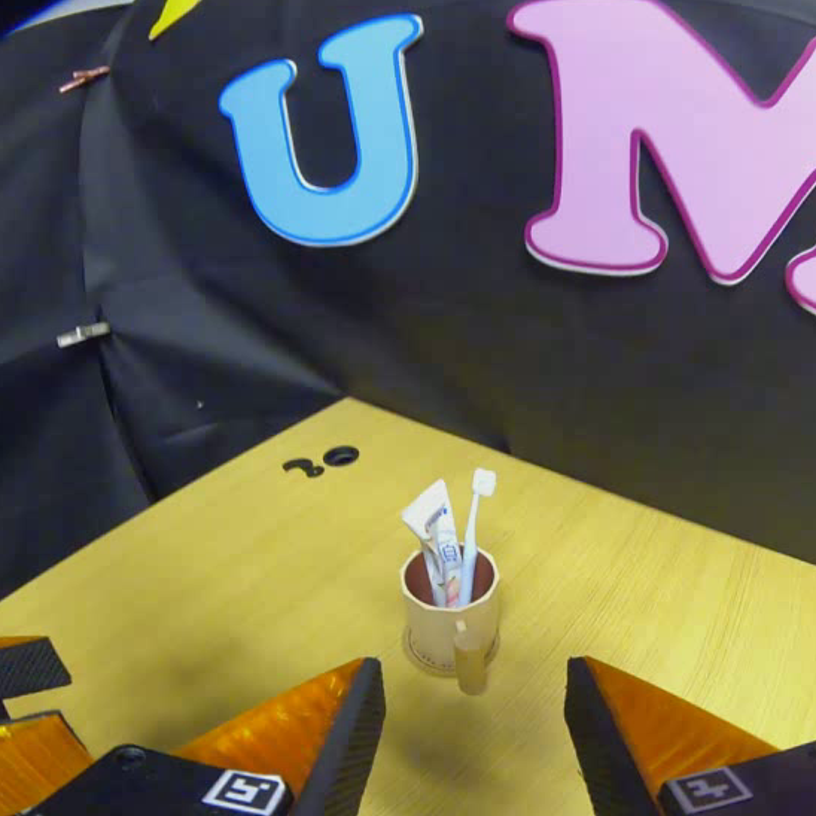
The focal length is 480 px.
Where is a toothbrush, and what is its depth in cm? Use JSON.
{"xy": [471, 563], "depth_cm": 35.7}
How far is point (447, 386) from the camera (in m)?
0.572
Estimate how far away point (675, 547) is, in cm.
48.4
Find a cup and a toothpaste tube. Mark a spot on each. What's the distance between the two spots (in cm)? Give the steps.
Cup: at (431, 630), depth ≈ 35.0 cm
Toothpaste tube: at (431, 511), depth ≈ 34.1 cm
Difference across the image ≈ 10.8 cm
Depth difference = 35.0 − 34.1 = 0.9 cm
Straight-line distance = √(difference across the image² + depth difference²) = √(10.8² + 0.9²) = 10.8 cm
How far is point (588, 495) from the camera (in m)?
0.567
